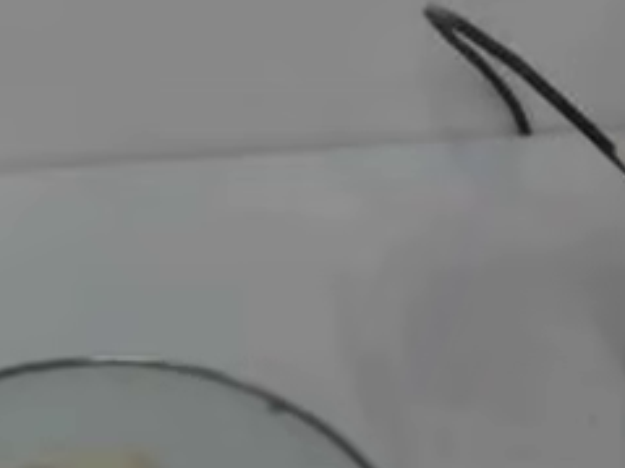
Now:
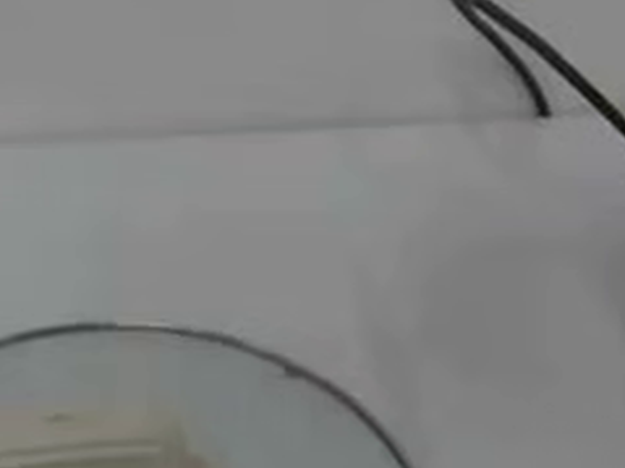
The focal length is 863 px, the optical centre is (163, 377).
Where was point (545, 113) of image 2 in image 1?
[526, 132]
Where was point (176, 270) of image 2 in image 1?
[157, 302]
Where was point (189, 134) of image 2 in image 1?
[168, 160]
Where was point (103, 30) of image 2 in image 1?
[78, 57]
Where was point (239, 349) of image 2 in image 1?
[222, 384]
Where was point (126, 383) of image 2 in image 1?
[107, 422]
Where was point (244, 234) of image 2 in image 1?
[226, 262]
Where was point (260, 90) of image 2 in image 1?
[239, 114]
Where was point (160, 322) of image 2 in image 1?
[141, 358]
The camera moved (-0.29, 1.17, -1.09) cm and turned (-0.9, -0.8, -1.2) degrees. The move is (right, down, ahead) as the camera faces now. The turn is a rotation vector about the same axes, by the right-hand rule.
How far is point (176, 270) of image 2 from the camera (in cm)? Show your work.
In image 1: (157, 302)
Lens distortion: small
Without the rotation = (157, 302) rotated by (0.9, 0.8, 1.2) degrees = (171, 288)
Disparity in y = 288 - 270 = 18 px
Pixels from centre = 288 - 377 = -89 px
Depth = (focal length * move down - pixels from centre * move ahead) / disparity = (863 * 1.17 - (-89) * (-1.09)) / 18 = (1009.71 - 97.01) / 18 = 912.7 / 18 = 50.7 cm
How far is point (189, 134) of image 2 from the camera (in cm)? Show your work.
In image 1: (168, 160)
Lens distortion: small
Without the rotation = (168, 160) rotated by (0.9, 0.8, 1.2) degrees = (185, 146)
Disparity in y = 146 - 134 = 12 px
Pixels from centre = 146 - 377 = -231 px
Depth = (focal length * move down - pixels from centre * move ahead) / disparity = (863 * 1.17 - (-231) * (-1.09)) / 12 = (1009.71 - 251.79) / 12 = 757.92 / 12 = 63.2 cm
